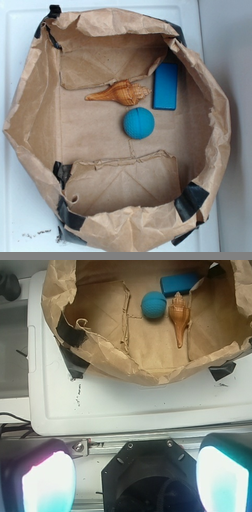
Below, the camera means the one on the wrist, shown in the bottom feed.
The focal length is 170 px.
Operator: Estimate the blue ball @ <154, 303>'s real width, not how big it looks in the image. Don't use digits.
Robot: four centimetres
Operator: How far into the scene is the blue ball @ <154, 303>, counting from the camera? Don't use digits.
Robot: twenty-six centimetres
